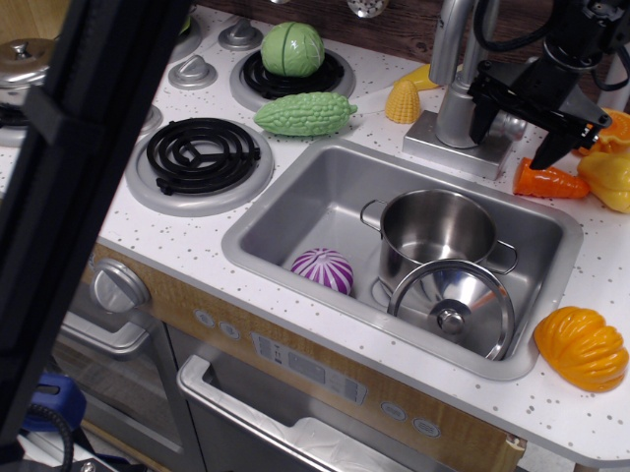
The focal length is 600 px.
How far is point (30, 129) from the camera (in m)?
0.166
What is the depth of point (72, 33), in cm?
15.6
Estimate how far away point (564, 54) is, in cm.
39.7
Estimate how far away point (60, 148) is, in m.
0.156
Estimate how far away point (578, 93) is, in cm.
44.5
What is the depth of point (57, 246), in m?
0.169
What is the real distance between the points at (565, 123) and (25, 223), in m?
0.404
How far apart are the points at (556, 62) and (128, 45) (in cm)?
32.6
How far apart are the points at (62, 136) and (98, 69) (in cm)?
2.1
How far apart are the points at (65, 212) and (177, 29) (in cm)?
5.9
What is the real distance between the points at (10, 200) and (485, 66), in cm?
37.2
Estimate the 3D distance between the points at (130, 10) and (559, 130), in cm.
38.8
